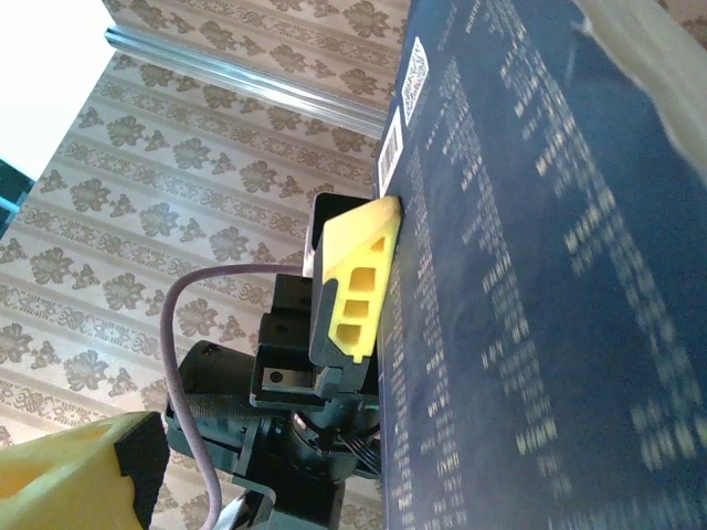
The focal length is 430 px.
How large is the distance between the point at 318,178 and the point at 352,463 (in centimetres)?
64.8

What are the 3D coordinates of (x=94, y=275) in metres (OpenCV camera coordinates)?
(-0.464, 0.019, 0.757)

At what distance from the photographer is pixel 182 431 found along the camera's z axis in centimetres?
26.1

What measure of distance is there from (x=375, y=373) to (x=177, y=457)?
64.0 centimetres

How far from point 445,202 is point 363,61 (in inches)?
26.70

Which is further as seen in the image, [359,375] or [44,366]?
[44,366]

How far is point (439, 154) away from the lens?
0.14 metres

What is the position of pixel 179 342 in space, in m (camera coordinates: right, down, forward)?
(-0.305, 0.134, 0.739)

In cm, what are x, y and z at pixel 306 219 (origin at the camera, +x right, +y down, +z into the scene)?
(-9.3, -8.5, 80.4)

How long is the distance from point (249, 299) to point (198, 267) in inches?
4.30

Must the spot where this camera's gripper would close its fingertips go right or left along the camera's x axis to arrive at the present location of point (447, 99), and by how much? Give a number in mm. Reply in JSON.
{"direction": "right", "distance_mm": 27}

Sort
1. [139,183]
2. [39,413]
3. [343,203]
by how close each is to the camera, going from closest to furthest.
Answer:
[343,203] → [39,413] → [139,183]

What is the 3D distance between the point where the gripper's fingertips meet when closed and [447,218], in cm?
6.2

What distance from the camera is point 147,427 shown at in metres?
0.09

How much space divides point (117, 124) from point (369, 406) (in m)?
0.85

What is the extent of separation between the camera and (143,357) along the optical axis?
72.8 centimetres

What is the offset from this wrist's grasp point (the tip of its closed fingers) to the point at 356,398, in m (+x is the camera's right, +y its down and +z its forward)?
(-0.001, 0.022, 0.093)

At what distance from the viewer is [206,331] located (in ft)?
2.45

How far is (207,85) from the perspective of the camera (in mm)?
857

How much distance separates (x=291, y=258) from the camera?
783 mm

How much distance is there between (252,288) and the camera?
76.6 centimetres

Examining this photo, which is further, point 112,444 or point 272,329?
point 272,329

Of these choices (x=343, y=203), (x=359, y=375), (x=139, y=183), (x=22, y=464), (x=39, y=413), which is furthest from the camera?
(x=139, y=183)

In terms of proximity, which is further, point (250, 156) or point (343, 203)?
point (250, 156)

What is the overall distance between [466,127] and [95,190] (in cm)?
85.5

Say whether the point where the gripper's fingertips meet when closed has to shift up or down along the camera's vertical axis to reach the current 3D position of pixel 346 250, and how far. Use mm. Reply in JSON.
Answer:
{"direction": "up", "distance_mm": 41}

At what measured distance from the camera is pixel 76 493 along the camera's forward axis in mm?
66
